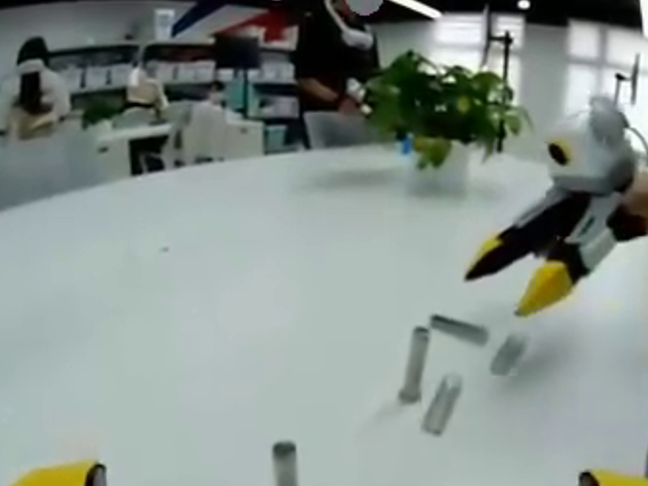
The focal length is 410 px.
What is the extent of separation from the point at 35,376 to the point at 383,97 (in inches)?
34.12

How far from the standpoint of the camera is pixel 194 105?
2749mm

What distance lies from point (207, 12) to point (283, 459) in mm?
5697

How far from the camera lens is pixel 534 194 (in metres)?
0.989

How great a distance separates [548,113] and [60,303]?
4.977 metres

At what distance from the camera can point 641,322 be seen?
376 mm

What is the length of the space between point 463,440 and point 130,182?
1.003 meters

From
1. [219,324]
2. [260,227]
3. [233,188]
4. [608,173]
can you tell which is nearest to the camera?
[608,173]

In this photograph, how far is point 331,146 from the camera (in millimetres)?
1611

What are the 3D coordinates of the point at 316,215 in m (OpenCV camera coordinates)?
(-0.014, -0.047, 0.706)

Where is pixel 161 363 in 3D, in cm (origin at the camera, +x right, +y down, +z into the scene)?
(-13.6, 9.6, 31.2)

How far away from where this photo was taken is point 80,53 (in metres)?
3.816

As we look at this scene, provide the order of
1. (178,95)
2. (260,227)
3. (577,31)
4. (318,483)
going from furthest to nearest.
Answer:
(178,95)
(577,31)
(260,227)
(318,483)

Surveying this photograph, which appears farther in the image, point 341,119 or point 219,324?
point 341,119

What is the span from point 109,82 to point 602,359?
16.869ft

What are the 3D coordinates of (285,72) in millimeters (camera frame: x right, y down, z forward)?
(-513, -2174, 4916)

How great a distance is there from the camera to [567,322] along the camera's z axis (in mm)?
379

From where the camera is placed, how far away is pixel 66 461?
7.93 inches

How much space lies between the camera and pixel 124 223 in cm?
66.2

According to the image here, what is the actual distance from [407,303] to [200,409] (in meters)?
0.241

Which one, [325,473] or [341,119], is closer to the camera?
[325,473]

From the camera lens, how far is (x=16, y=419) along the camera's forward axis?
226 mm
